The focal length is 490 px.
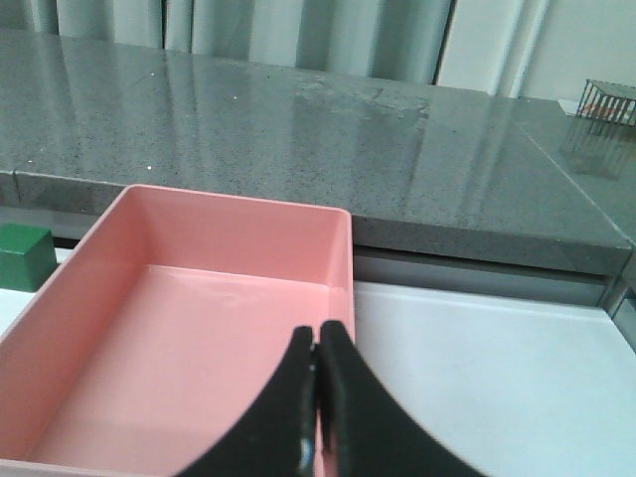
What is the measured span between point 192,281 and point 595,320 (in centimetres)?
48.6

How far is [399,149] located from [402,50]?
0.455 m

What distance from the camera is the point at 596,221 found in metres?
0.622

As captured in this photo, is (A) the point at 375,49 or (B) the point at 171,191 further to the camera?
(A) the point at 375,49

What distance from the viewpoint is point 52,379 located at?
386 millimetres

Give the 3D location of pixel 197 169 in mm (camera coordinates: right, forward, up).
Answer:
(-144, 599, 70)

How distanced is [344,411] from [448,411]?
41.8 centimetres

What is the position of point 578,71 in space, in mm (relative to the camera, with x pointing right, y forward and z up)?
(601, 1123, 355)

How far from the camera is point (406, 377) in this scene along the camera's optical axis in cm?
48.1

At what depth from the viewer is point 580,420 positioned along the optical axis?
0.462m

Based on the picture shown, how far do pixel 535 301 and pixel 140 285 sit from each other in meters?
0.474

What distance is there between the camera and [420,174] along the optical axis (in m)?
0.682

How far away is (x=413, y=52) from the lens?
110.9cm

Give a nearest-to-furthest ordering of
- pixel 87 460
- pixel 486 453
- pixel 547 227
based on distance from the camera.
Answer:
pixel 87 460
pixel 486 453
pixel 547 227

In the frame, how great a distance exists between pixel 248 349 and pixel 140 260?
17.4cm

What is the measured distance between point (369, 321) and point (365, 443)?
48.4 cm

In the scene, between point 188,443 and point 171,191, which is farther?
point 171,191

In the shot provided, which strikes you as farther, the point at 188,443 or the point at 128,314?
the point at 128,314

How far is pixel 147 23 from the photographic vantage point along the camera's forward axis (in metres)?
1.064

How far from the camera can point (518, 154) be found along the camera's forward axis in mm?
806

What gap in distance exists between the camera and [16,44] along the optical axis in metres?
0.961

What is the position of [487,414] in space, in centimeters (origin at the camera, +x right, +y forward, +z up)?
(15.9, 45.5, -17.3)

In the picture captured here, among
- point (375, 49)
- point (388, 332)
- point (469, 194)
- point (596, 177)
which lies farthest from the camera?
point (375, 49)
